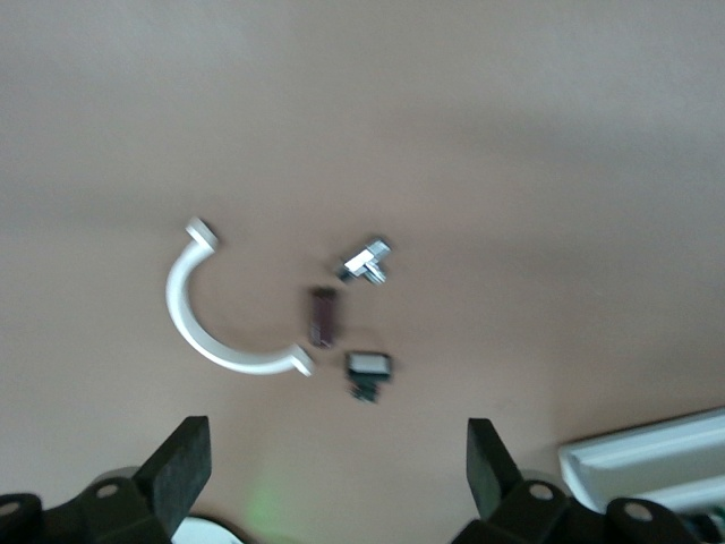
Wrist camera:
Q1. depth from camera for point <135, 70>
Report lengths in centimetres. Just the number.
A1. 37.8

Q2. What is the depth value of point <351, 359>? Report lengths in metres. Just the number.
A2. 0.494

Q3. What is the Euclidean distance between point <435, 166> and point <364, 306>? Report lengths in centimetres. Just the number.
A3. 16.6

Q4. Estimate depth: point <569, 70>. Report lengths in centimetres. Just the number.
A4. 38.4

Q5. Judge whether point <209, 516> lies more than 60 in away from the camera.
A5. no

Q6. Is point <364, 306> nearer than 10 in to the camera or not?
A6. no

